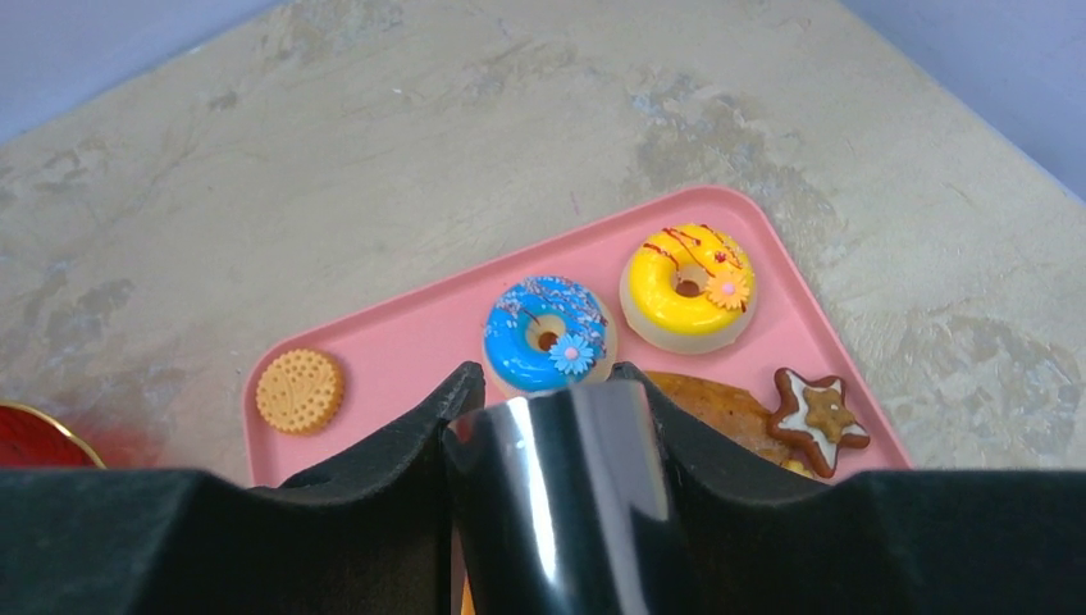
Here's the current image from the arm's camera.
Query: Rotate this image 180 degrees: would the yellow doughnut then appear higher than the shiny metal cup?
Result: no
Query: If the yellow doughnut were turned to face away from the round yellow biscuit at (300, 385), which way would it face in the image, right or left?
Result: right
Query: Where should a robot be, left or right of the round yellow biscuit, to push it away from the side edge of the picture it's nearest?
Result: left
Query: If a ripple spread out evenly in all directions from the camera, which object would it pass second, the shiny metal cup or the yellow doughnut?
Result: the yellow doughnut
